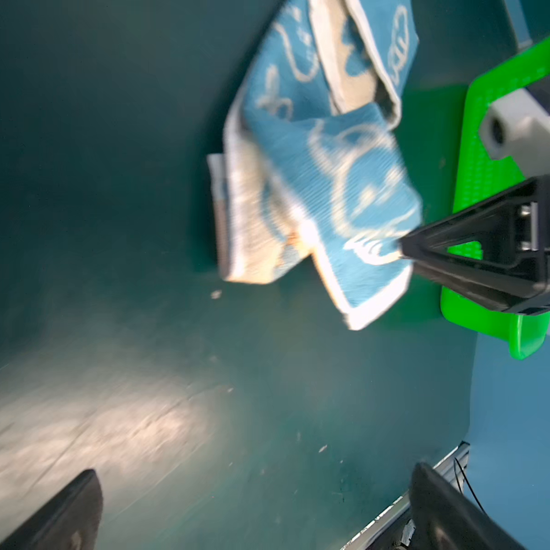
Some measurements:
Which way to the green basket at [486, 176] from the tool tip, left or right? Right
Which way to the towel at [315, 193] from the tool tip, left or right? Right
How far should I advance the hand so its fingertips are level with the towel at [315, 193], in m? 0.108 m
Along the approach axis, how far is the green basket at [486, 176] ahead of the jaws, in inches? 12.8 in
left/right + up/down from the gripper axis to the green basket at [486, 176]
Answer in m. 0.286 m to the right and 0.029 m up
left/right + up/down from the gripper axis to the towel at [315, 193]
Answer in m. 0.035 m to the right and 0.054 m up
